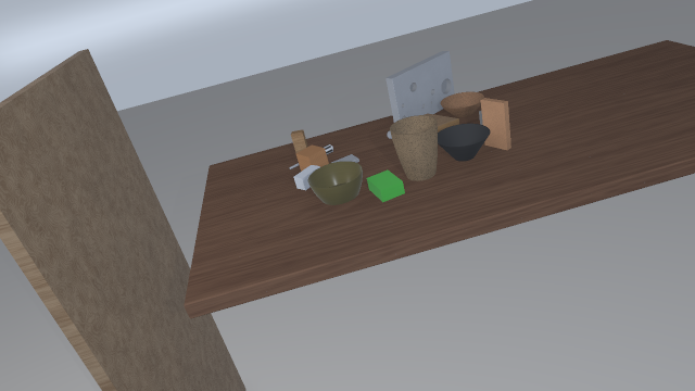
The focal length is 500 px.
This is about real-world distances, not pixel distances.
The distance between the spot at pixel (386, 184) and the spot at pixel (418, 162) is 7.1 centimetres.
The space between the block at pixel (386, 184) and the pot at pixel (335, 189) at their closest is 0.8 centimetres.
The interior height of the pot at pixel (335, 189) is 4.1 centimetres.
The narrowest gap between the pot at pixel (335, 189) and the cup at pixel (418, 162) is 6.9 centimetres.
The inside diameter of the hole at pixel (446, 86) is 3.6 centimetres.
